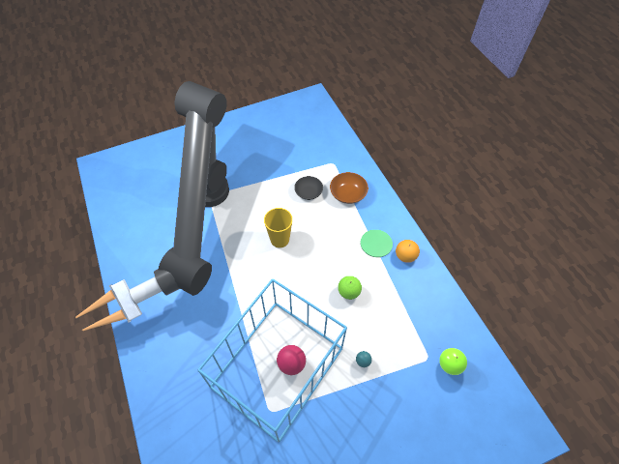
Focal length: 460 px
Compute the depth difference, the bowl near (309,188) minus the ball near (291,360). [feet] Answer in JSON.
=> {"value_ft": 1.2}
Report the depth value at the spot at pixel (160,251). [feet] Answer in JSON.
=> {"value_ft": 4.4}
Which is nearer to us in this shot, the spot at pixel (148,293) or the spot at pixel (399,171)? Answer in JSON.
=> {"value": "spot at pixel (148,293)"}
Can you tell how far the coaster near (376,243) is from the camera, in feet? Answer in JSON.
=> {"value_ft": 4.5}
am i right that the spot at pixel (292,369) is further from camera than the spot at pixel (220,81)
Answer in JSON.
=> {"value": false}
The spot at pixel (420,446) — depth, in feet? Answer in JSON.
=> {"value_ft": 3.5}
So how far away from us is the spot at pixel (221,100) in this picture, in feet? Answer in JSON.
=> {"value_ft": 3.9}
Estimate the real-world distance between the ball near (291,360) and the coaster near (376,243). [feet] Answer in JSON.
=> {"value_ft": 1.5}
